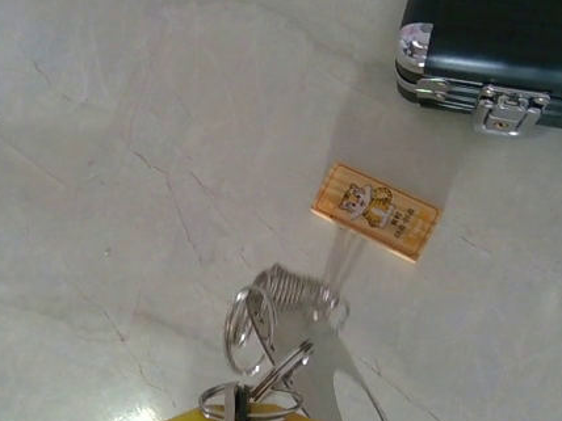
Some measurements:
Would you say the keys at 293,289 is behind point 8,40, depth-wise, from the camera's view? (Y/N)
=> N
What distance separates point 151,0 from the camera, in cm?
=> around 34 cm
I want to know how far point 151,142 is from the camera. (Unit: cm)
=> around 32 cm
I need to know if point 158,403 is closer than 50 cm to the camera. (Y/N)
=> Y
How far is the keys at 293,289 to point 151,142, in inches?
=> around 5 in
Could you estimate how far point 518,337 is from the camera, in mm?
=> around 254 mm
